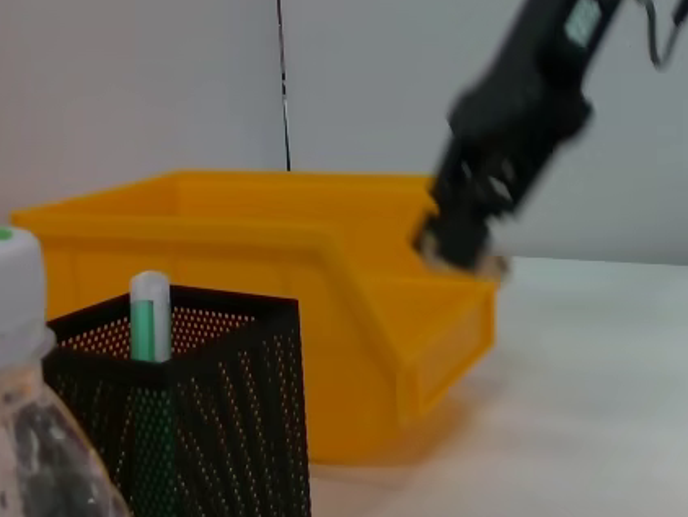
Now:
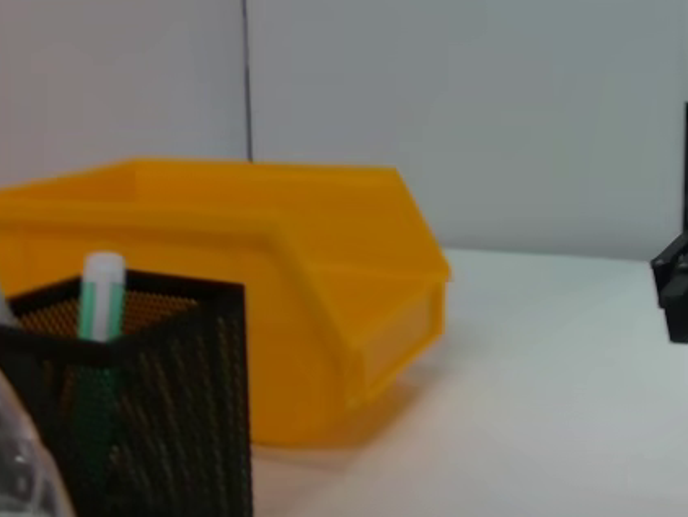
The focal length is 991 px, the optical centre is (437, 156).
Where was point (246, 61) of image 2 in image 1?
[285, 71]
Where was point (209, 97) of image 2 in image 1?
[249, 108]
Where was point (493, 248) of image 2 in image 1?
[538, 255]
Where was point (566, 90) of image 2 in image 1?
[610, 92]
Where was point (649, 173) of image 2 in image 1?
out of view
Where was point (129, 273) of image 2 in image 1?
[177, 291]
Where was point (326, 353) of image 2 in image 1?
[380, 367]
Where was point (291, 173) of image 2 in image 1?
[336, 184]
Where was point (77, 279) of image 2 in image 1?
[126, 298]
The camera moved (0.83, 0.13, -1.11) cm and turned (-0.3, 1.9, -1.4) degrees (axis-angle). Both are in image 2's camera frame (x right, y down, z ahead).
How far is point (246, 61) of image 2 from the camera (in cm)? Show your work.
In image 1: (285, 71)
Lens distortion: small
Without the rotation = (285, 71) rotated by (0.3, -1.9, 1.4) degrees = (253, 61)
Disparity in x = 253 - 246 = 7 px, too small to triangulate
Depth by eye ≈ 92.6 cm
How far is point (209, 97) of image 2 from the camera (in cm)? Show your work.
In image 1: (249, 108)
Lens distortion: small
Without the rotation = (249, 108) rotated by (0.3, -1.9, 1.4) degrees = (216, 97)
Disparity in x = 216 - 209 = 7 px, too small to triangulate
Depth by eye ≈ 87.0 cm
